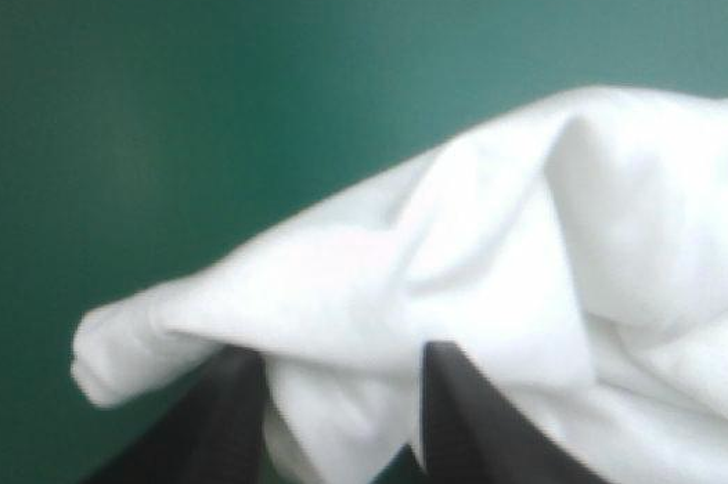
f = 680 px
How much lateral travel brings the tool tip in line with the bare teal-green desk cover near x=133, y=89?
The lateral offset of the bare teal-green desk cover from the gripper fingertips is 75 mm to the left.

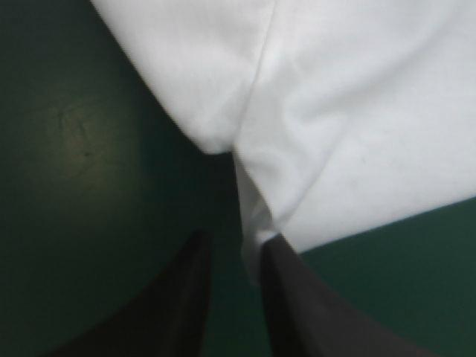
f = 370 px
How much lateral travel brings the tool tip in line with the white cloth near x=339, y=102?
The lateral offset of the white cloth from the gripper fingertips is 36 mm to the right.

